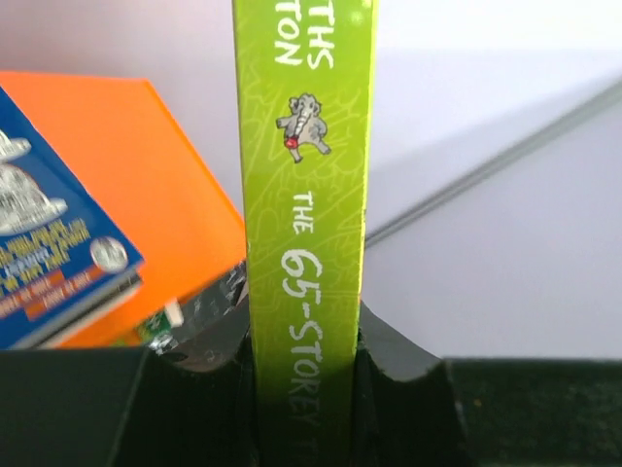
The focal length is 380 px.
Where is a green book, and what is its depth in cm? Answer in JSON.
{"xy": [305, 53], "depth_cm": 6.6}
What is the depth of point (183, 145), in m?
0.431
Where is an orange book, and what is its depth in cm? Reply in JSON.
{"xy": [111, 128], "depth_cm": 36.8}
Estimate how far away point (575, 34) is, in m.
0.598
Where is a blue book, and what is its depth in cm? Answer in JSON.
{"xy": [70, 263], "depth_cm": 22.8}
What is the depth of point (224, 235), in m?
0.407
